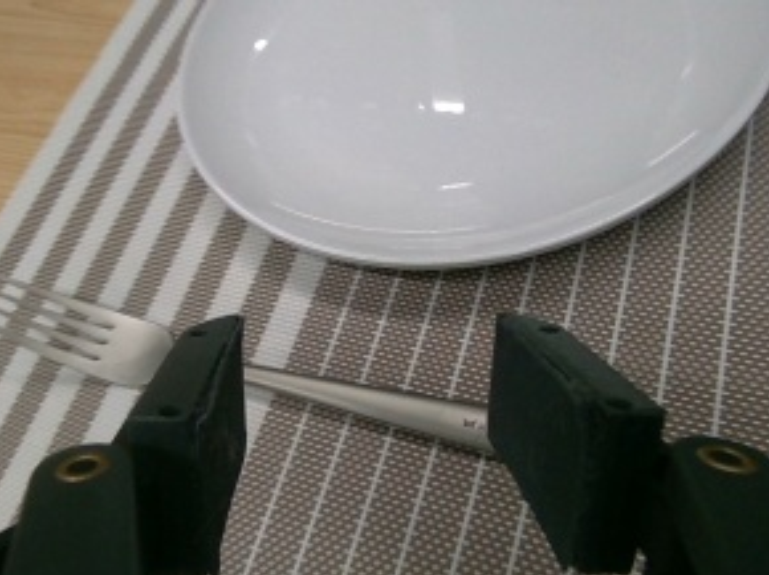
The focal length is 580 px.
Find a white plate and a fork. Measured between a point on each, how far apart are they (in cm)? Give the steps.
White plate: pixel (475, 120), depth ≈ 19.6 cm
Fork: pixel (94, 340), depth ≈ 19.6 cm
Difference in the image plane ≈ 15.0 cm
Depth difference = 19.6 - 19.6 = 0.0 cm
Total distance = √(difference in the image plane² + depth difference²) = √(15.0² + 0.0²) = 15.0 cm
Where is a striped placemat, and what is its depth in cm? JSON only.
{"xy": [743, 345], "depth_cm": 14.6}
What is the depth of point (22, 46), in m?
0.293
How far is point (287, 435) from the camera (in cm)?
16.7
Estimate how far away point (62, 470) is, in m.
0.065
